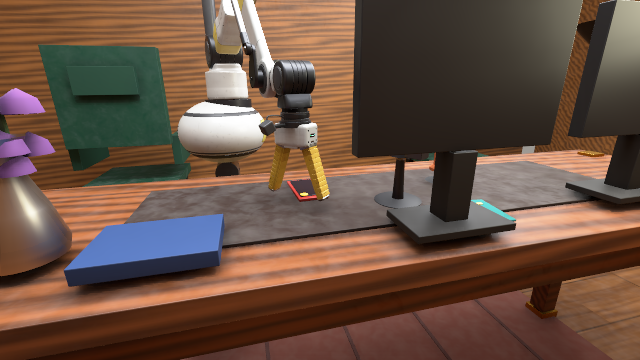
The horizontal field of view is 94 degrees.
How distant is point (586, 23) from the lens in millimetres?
836

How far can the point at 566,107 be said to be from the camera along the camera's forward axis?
2.53 m

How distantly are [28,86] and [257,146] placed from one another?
197.5 cm

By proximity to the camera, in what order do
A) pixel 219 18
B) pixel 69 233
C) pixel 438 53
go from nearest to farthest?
pixel 438 53
pixel 69 233
pixel 219 18

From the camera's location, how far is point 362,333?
1.32 m

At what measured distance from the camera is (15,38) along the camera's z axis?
1921 mm

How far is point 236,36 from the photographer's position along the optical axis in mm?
993

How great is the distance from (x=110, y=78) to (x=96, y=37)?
795 millimetres

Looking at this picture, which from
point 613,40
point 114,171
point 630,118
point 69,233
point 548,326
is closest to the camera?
point 69,233

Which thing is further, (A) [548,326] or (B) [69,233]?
(A) [548,326]

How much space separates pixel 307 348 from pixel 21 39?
2.57 meters

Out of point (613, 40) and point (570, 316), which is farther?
point (570, 316)

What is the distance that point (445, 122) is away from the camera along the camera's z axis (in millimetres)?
496

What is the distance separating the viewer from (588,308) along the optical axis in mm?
1466

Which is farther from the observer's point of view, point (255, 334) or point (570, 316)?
point (570, 316)

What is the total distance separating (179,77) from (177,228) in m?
2.05

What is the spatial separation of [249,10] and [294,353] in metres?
1.23

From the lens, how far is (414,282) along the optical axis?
1.628 feet

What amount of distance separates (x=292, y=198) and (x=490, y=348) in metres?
1.13

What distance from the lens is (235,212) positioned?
0.66 meters

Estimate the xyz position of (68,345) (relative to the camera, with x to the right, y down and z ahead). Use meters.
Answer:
(-0.323, 0.213, 0.383)

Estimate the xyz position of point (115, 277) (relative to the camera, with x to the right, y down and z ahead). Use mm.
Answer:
(-290, 138, 422)

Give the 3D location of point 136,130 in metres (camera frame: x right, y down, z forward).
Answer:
(-1.023, -0.276, 1.661)
